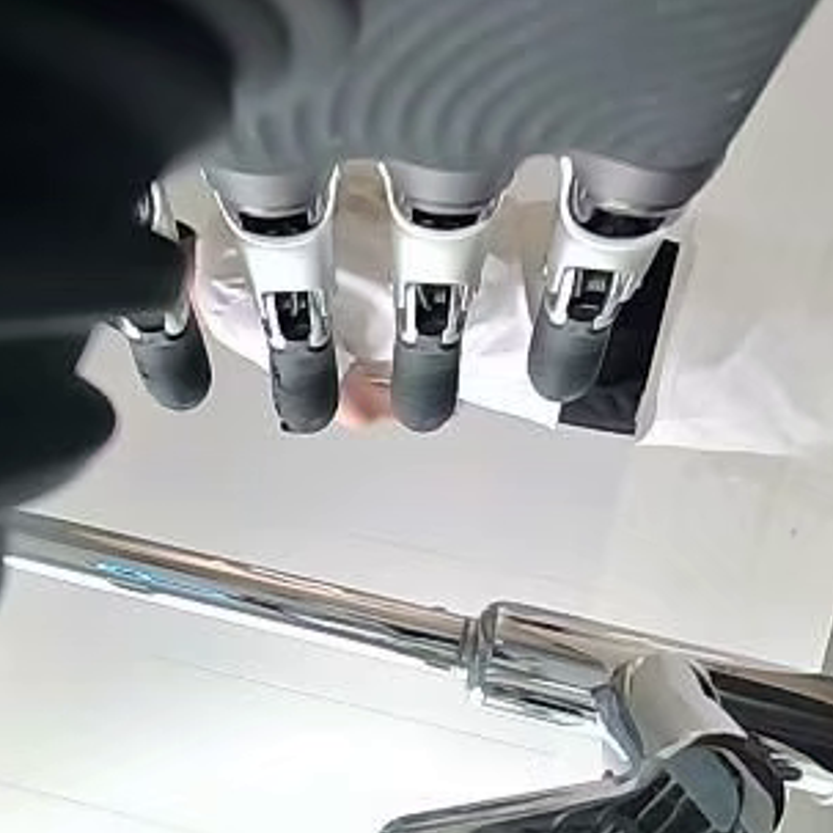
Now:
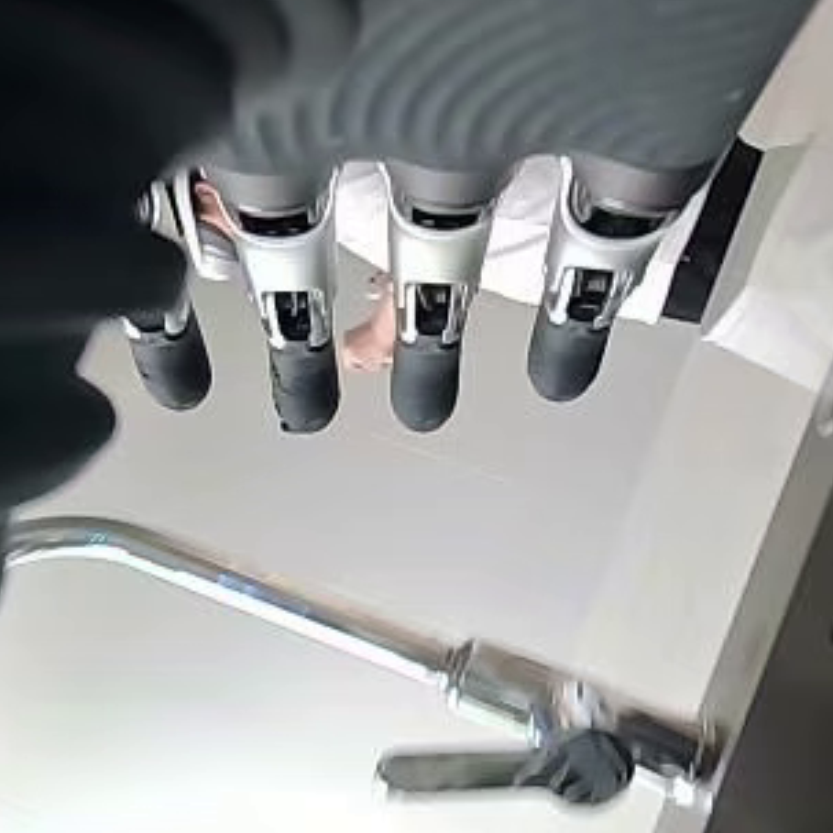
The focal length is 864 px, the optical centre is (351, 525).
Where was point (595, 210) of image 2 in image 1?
on the gripper
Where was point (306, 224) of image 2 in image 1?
on the gripper
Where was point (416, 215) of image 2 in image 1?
on the gripper
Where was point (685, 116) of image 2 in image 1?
on the gripper
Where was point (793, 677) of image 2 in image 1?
out of view
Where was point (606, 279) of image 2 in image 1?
on the gripper
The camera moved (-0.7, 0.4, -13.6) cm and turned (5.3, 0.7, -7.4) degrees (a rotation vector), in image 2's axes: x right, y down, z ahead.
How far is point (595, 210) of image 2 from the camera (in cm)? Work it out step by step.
Match in image 1: it moves with the camera, so can't triangulate
Estimated depth ≈ 13.2 cm
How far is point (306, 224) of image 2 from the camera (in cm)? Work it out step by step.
Match in image 1: it moves with the camera, so can't triangulate
Estimated depth ≈ 14.7 cm
